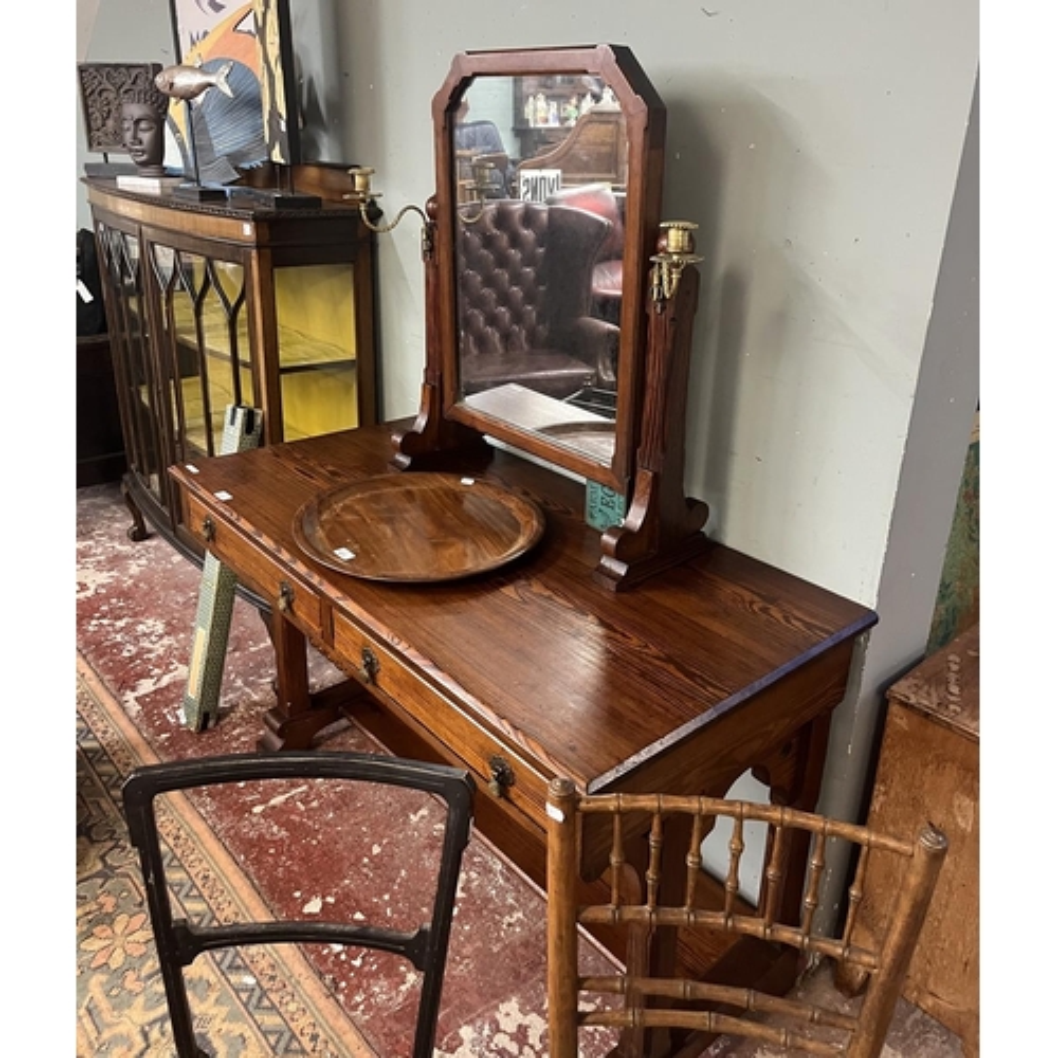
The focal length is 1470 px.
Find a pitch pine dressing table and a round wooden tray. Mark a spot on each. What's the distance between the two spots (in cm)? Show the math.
Pitch pine dressing table: at (563, 606), depth ≈ 239.2 cm
Round wooden tray: at (417, 527), depth ≈ 261.8 cm
Difference across the image ≈ 28.6 cm
Depth difference = 261.8 − 239.2 = 22.6 cm
Distance = √(difference across the image² + depth difference²) = √(28.6² + 22.6²) = 36.5 cm
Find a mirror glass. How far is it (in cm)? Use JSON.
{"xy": [549, 248], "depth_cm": 254.8}
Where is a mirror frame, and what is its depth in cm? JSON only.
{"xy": [635, 244], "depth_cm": 233.1}
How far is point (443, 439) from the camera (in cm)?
290.8
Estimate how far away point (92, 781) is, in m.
3.247
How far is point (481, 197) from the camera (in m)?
2.644
